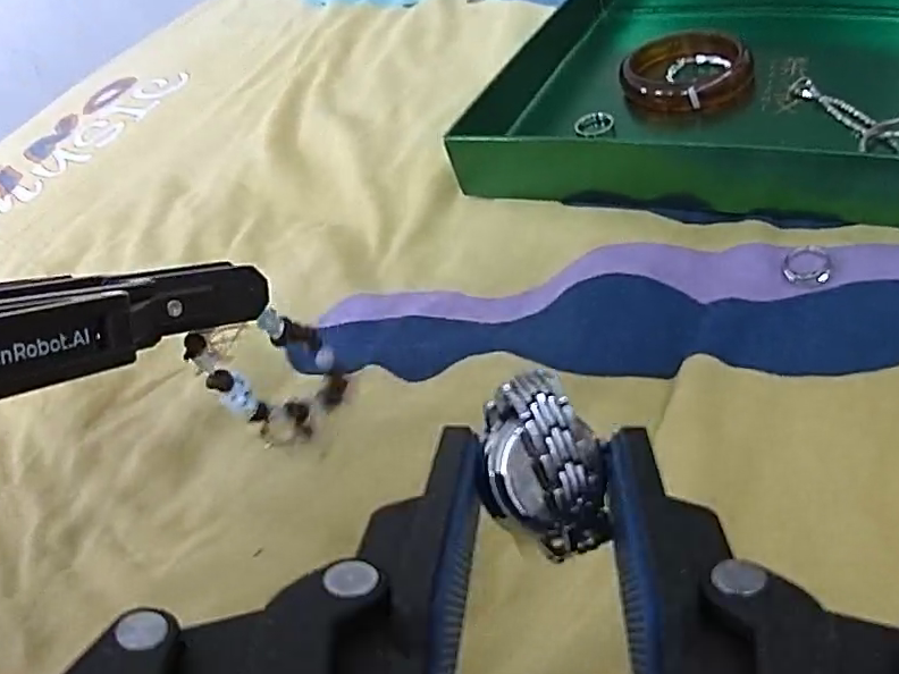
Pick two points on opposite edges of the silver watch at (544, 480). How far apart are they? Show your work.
Real size ≈ 3.4 cm
Edges: (536, 368), (550, 558)
Size in the image = √((550 − 536)² + (558 − 368)²) = 191 px
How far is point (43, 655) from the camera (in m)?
0.19
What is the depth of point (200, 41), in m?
0.78
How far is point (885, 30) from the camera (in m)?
0.38
